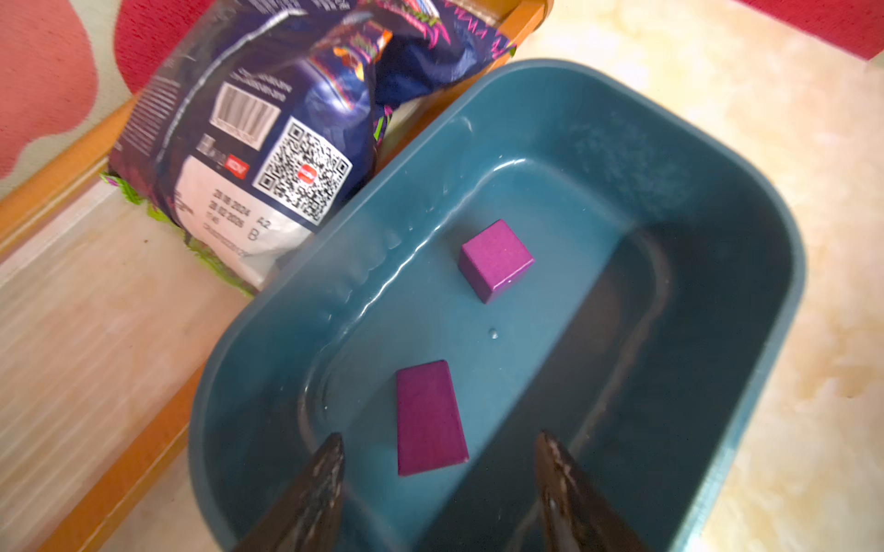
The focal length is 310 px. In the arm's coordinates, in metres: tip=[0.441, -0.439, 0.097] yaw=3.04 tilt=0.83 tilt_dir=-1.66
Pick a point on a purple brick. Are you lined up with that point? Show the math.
Purple brick: at (428, 416)
Going straight down, the gripper lands at: (437, 429)
Error right in the image: about -0.004 m
Error up in the image: about 0.005 m
Image right, in the arm's axes = (cos(yaw), sin(yaw)) = (cos(3.04), sin(3.04)) = (-0.995, 0.101)
Image up, in the arm's axes = (-sin(yaw), cos(yaw)) = (-0.101, -0.995)
Move = error right * image right + error up * image up = -0.004 * (-0.995, 0.101) + 0.005 * (-0.101, -0.995) = (0.003, -0.005) m
Goal = tip + move = (0.441, -0.439) + (0.003, -0.005) = (0.444, -0.444) m
Distance to move = sqrt(0.003^2 + (-0.005)^2) = 0.006 m
Lined up (within 0.02 m)? 0.006 < 0.02, so yes
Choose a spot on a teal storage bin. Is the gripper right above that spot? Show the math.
Teal storage bin: at (640, 326)
Going straight down, the gripper lands at: (437, 429)
Error right in the image: about 0.118 m
Error up in the image: about 0.048 m
Image right, in the arm's axes = (cos(yaw), sin(yaw)) = (cos(3.04), sin(3.04)) = (-0.995, 0.101)
Image up, in the arm's axes = (-sin(yaw), cos(yaw)) = (-0.101, -0.995)
Move = error right * image right + error up * image up = 0.118 * (-0.995, 0.101) + 0.048 * (-0.101, -0.995) = (-0.122, -0.036) m
Goal = tip + move = (0.441, -0.439) + (-0.122, -0.036) = (0.319, -0.475) m
Distance to move = sqrt((-0.122)^2 + (-0.036)^2) = 0.127 m
Lined up (within 0.02 m)? 0.127 >= 0.02, so no
